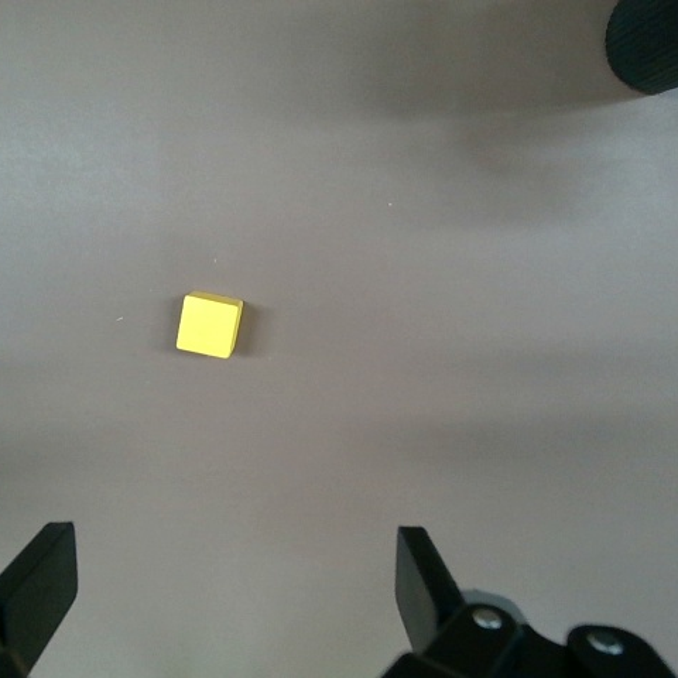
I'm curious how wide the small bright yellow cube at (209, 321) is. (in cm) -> 5.1
